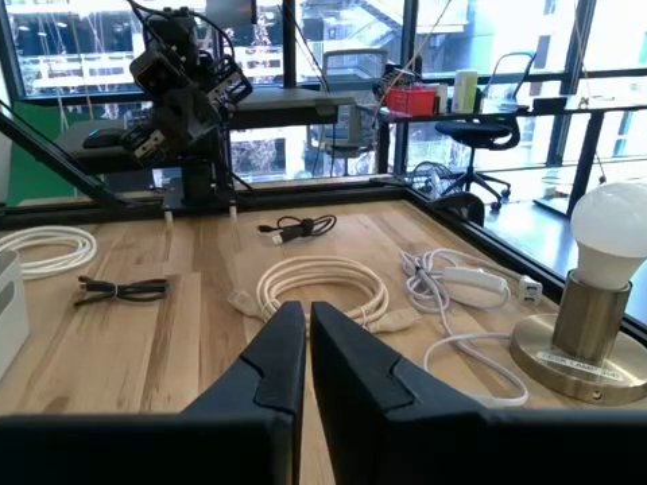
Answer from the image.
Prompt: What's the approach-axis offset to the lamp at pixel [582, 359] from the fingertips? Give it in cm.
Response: 19.0 centimeters.

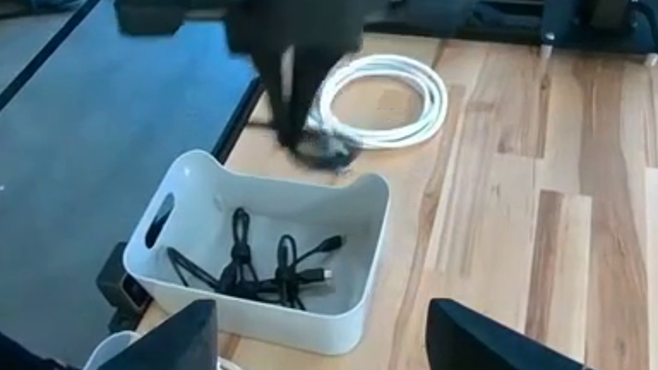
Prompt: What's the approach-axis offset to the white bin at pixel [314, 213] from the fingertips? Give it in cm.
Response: 39.4 centimeters.

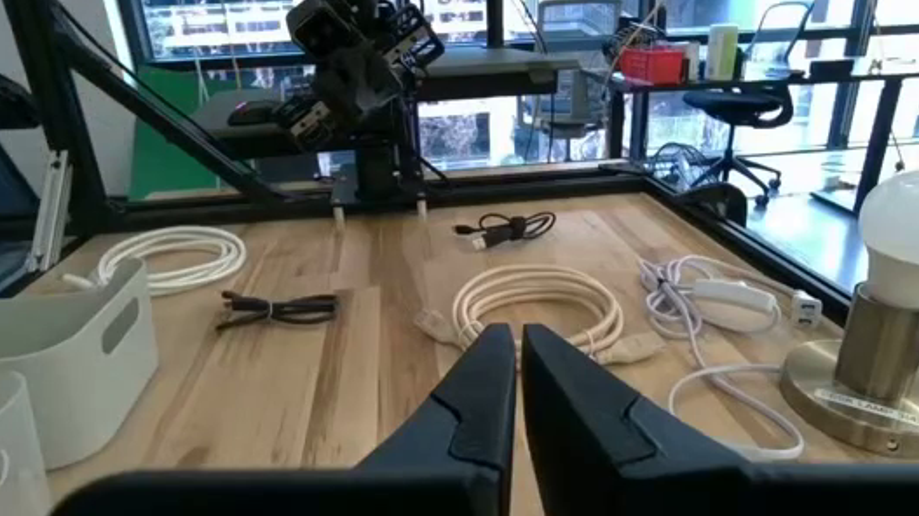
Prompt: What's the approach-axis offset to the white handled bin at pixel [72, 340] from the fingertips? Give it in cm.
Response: 18.0 centimeters.

